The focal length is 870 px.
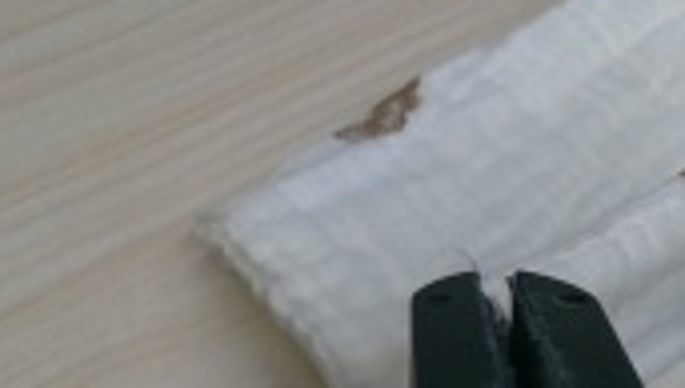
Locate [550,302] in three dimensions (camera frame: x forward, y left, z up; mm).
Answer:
(95, -23, -12)

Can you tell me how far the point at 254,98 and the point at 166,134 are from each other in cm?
2.3

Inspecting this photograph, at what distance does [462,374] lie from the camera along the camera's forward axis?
3.24 inches

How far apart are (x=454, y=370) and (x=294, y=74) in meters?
0.152

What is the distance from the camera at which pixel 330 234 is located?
0.632 feet

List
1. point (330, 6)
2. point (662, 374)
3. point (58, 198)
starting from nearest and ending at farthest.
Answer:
point (662, 374) < point (58, 198) < point (330, 6)

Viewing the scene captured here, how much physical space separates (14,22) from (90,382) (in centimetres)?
11.3

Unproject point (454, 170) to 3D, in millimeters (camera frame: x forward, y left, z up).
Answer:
(204, -27, 5)

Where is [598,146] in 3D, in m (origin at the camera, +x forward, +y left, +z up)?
(0.209, -0.062, 0.011)

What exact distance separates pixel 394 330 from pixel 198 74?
0.294 ft

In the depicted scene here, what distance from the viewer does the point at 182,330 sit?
0.588 ft

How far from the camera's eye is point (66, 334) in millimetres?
180

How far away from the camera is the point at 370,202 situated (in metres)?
0.198

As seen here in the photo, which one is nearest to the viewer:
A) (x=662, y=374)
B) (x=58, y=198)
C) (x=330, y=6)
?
(x=662, y=374)

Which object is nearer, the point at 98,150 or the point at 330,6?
the point at 98,150

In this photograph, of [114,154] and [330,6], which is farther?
[330,6]

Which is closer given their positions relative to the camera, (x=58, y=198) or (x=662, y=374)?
(x=662, y=374)

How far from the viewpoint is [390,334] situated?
17.6 cm

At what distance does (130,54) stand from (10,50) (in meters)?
0.031

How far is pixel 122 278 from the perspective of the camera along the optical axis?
0.188m

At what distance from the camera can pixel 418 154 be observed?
0.679ft

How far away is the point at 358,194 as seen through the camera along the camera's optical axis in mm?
200

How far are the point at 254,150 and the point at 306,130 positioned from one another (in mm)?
14
